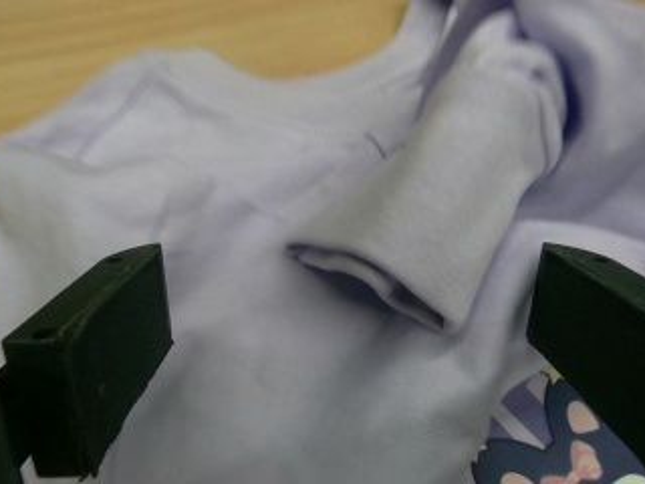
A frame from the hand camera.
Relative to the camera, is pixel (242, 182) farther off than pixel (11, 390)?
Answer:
yes
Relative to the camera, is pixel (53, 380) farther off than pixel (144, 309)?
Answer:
no
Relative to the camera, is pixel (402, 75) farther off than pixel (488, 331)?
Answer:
yes
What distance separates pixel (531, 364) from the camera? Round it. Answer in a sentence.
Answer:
I'd say 10 centimetres.
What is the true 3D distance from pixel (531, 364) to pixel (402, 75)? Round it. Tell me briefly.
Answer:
Estimated: 13 centimetres.
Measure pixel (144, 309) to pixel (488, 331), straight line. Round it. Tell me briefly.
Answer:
7 centimetres
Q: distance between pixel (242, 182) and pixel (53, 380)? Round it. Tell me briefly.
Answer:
Around 8 centimetres.
